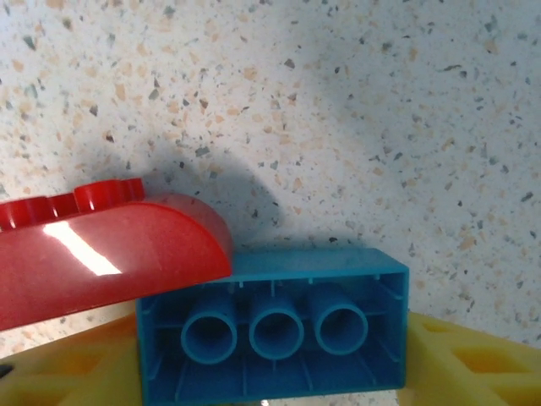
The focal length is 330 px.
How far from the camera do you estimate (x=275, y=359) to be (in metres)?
0.080

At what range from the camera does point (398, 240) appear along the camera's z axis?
0.103 metres

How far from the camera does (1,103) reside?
3.45 inches

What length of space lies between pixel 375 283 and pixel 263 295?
0.032m

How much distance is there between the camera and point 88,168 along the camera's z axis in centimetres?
9.2

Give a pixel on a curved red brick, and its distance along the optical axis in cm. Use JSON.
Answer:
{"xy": [102, 255], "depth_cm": 6.5}

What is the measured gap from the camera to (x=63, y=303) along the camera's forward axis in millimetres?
65

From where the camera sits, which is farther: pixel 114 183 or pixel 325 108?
pixel 325 108

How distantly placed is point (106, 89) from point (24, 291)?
0.181 ft

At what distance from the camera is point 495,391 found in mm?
55

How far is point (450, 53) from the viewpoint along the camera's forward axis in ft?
0.319

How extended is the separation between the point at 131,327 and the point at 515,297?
4.69 inches

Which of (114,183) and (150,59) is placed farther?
(150,59)

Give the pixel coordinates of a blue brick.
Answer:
(270, 314)

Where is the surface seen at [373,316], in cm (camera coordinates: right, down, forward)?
(2.9, 3.1, 9.3)

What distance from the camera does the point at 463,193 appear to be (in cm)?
10.3

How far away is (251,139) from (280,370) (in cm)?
6.3

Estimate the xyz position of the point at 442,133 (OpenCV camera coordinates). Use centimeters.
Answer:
(5.2, -2.2, 10.0)
